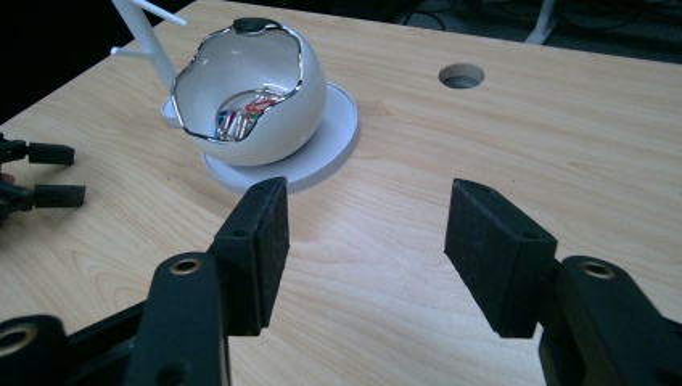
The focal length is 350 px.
what depth is the bowl at (266, 121) at

0.27m

If I'm looking through this camera, how far away is the spot at (602, 145)?

0.30m

Depth comparison between the spot at (632, 60) and the spot at (71, 94): which is farther?

the spot at (71, 94)

Which of these two is further from the camera: the spot at (407, 272), the spot at (242, 45)?

the spot at (242, 45)

Camera distance of the spot at (557, 127)?

0.32m

